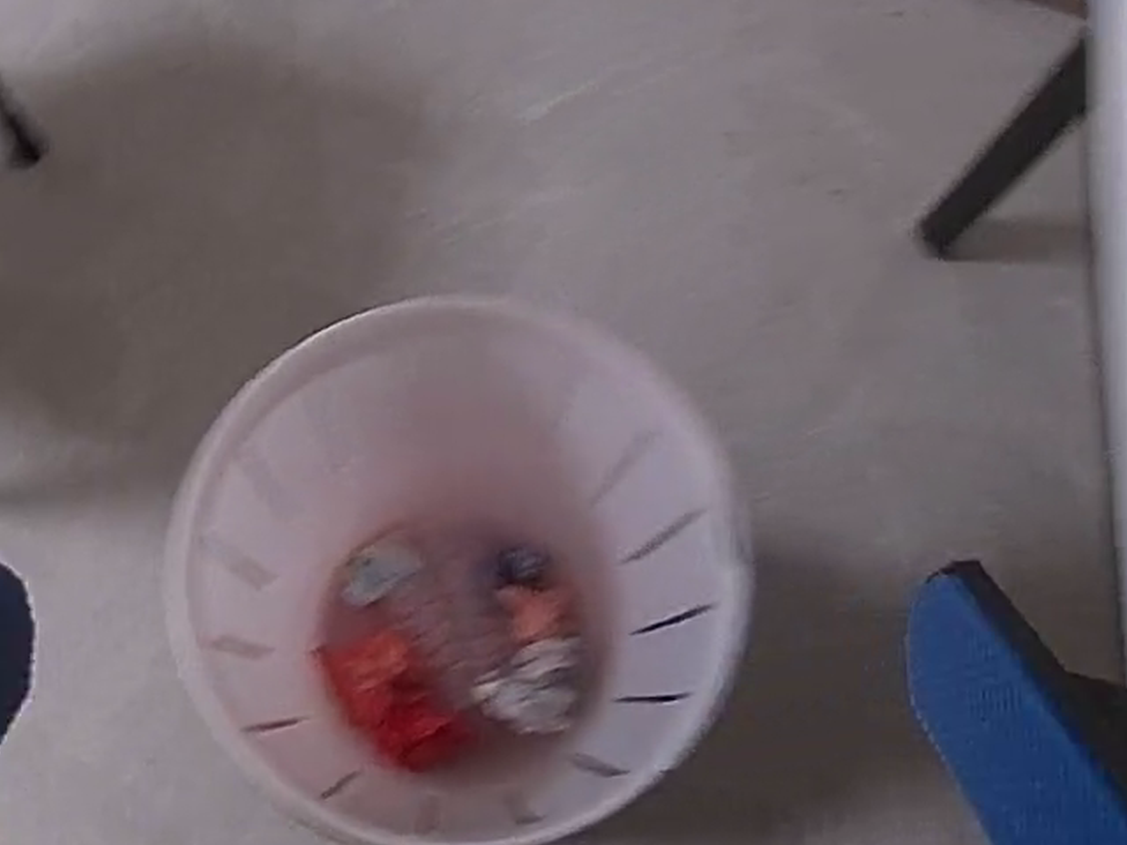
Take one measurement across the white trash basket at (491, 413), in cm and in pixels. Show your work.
True size ≈ 26.3 cm
Edges: (166, 576), (750, 576)
Size in pixels = 750 - 166 = 584 px
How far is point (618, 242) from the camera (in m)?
1.167
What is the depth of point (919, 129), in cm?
125.9
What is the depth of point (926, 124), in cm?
126.3
